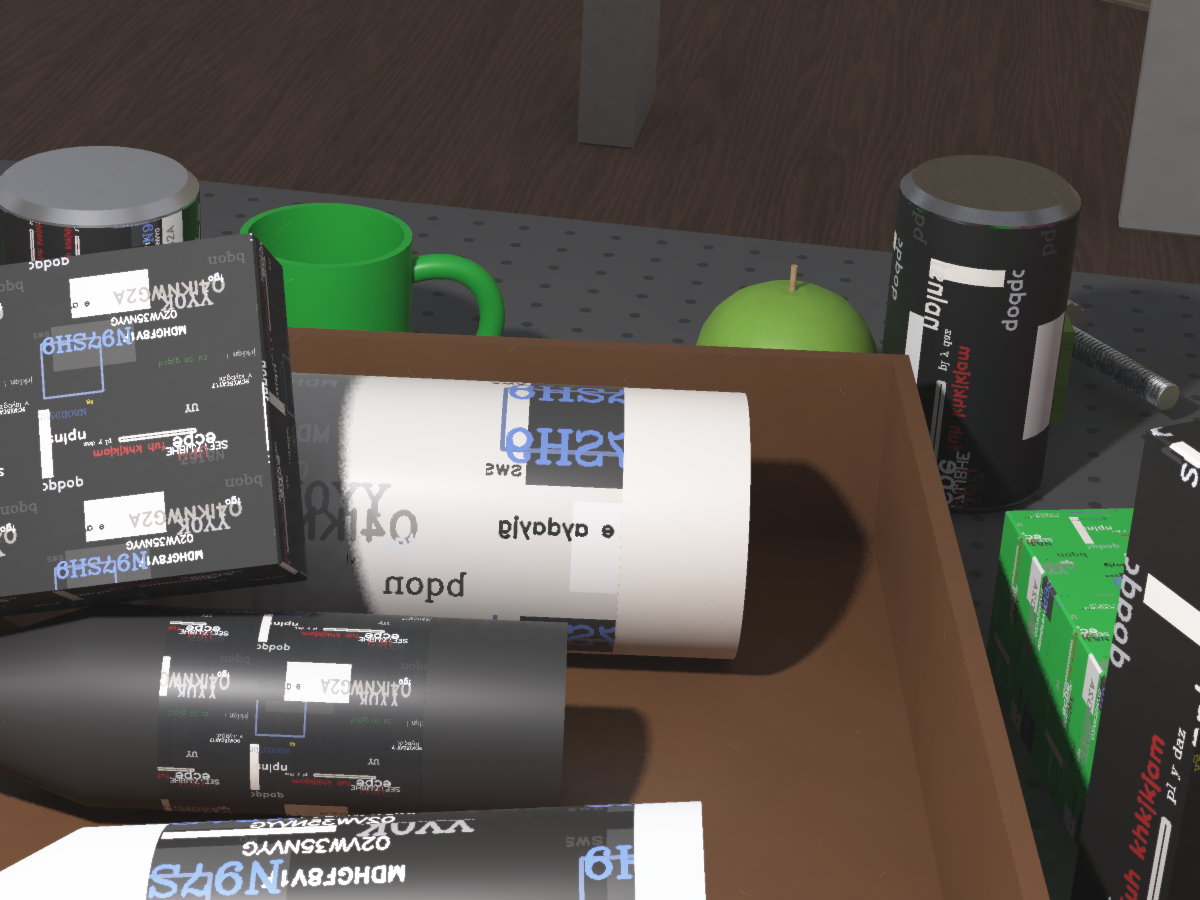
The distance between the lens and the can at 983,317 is 0.909 meters.
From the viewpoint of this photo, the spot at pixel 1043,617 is 0.787 meters away.
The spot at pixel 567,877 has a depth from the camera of 0.546 meters.
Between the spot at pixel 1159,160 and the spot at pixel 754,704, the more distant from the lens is the spot at pixel 1159,160.
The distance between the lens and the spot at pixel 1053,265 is 0.908 meters.
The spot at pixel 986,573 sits 0.910 meters from the camera.
